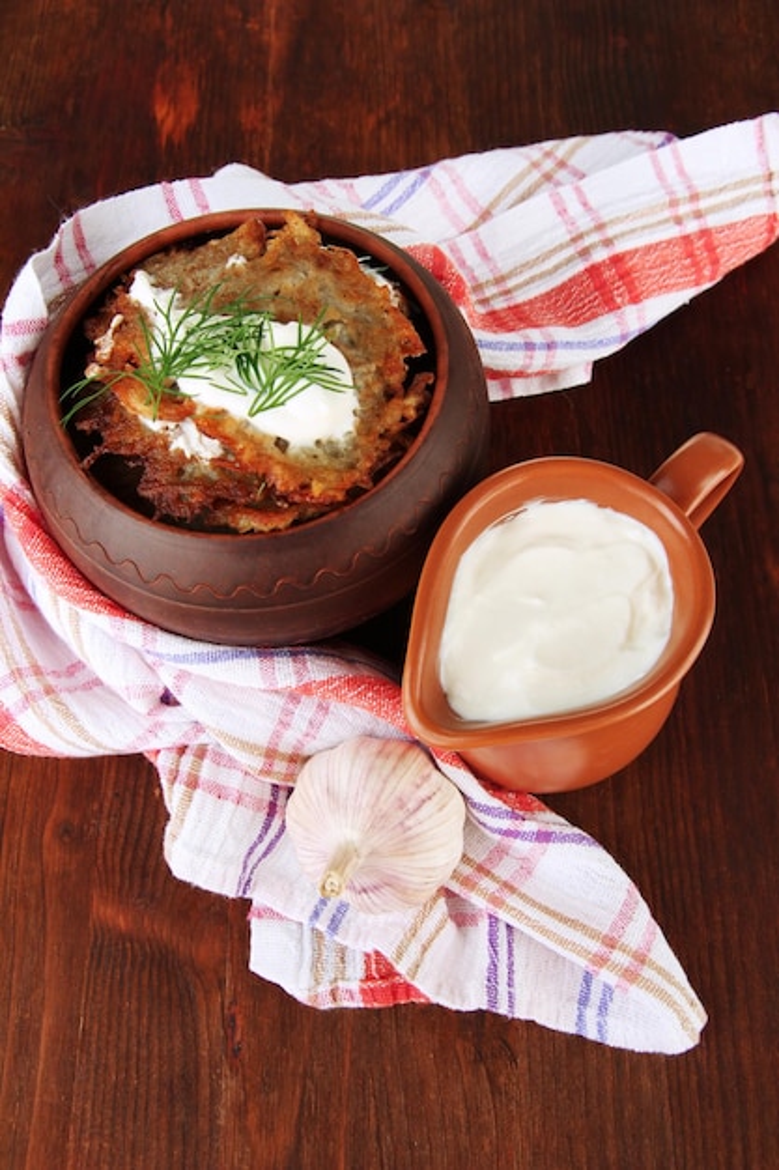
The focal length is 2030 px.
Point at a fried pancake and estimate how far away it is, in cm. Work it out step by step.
Position in the image: (238, 445)
Opposite edges: (84, 464), (406, 314)
Size in pixels = √((406 − 84)² + (464 − 314)²) = 355 px
True size ≈ 11.0 cm
Depth = focal length × true size ÷ size in pixels = 2030 × 11.0 ÷ 355 = 62.9 cm
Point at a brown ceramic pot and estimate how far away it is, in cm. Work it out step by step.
Position in the image: (284, 561)
Opposite edges: (49, 527), (486, 442)
Size in pixels = √((486 − 49)² + (527 − 442)²) = 445 px
True size ≈ 13.8 cm
Depth = focal length × true size ÷ size in pixels = 2030 × 13.8 ÷ 445 = 63.0 cm
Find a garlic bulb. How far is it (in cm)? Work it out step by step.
Position in the image: (376, 823)
Opposite edges: (301, 769), (447, 877)
Size in pixels = √((447 − 301)² + (877 − 769)²) = 182 px
True size ≈ 5.7 cm
Depth = focal length × true size ÷ size in pixels = 2030 × 5.7 ÷ 182 = 63.6 cm
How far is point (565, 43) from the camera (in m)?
0.810
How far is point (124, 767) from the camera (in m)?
0.696
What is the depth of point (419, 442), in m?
0.624
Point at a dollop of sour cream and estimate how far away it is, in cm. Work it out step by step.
Position in the image: (553, 612)
Opposite edges: (445, 692), (656, 537)
Size in pixels = √((656 − 445)² + (692 − 537)²) = 262 px
True size ≈ 7.9 cm
Depth = focal length × true size ÷ size in pixels = 2030 × 7.9 ÷ 262 = 61.2 cm
